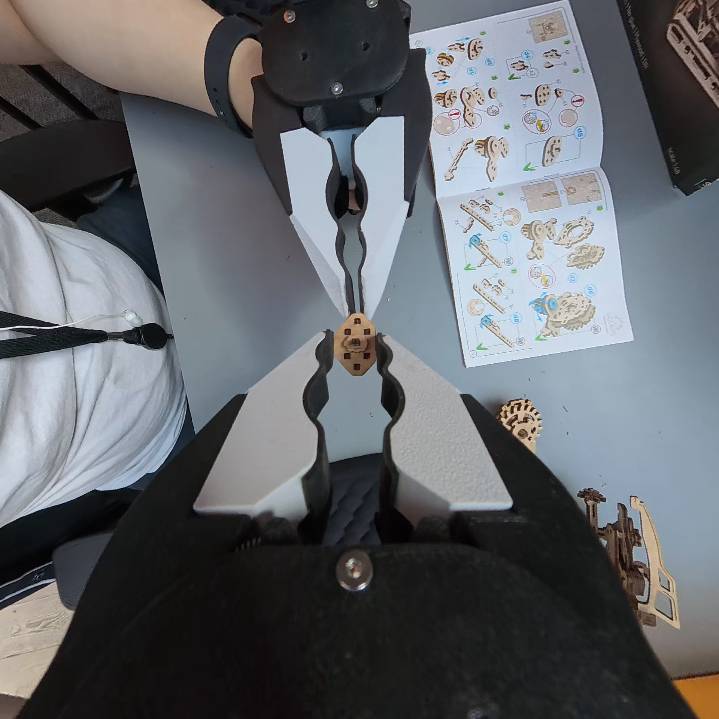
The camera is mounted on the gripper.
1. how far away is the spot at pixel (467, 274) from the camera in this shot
Its depth is about 26.4 cm.
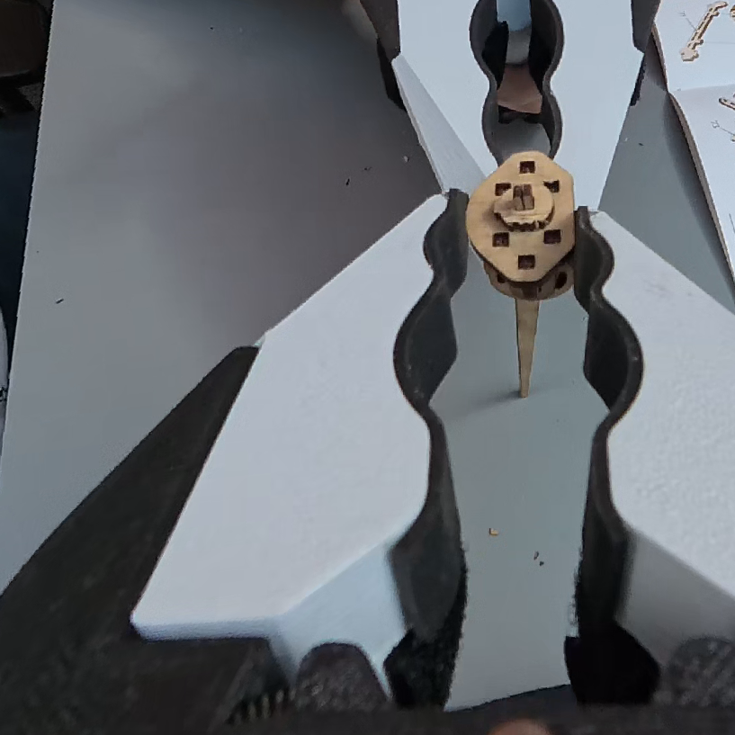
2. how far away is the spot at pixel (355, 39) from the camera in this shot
Its depth is about 32.6 cm.
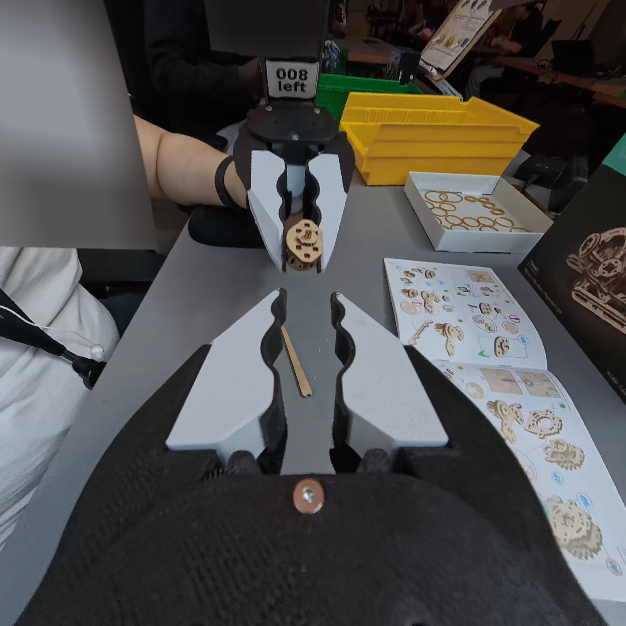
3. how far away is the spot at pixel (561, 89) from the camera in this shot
Its depth is about 186.0 cm.
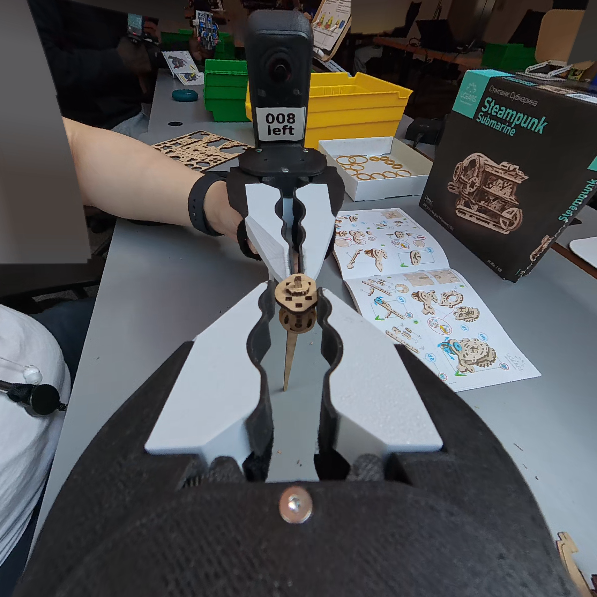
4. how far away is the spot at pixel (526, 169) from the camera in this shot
Its depth is about 29.8 cm.
